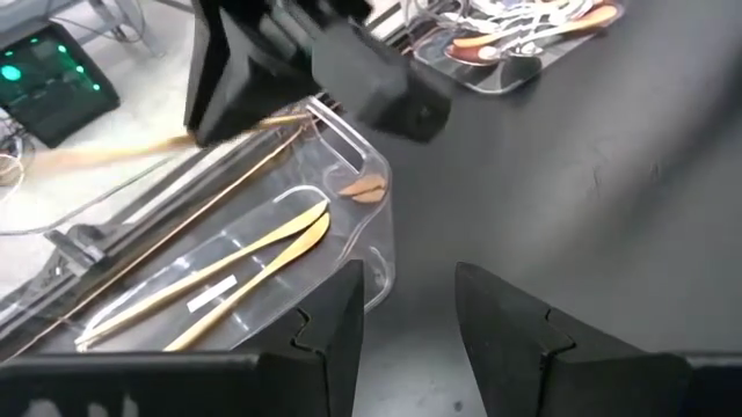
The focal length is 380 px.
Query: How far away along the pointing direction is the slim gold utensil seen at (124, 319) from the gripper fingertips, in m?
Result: about 0.153 meters
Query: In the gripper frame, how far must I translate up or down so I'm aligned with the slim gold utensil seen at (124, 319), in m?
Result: down: 0.127 meters
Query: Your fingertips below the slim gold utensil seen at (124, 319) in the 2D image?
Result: no
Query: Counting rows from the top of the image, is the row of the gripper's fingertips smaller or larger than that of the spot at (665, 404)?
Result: smaller
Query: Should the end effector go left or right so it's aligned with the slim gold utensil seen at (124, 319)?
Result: left
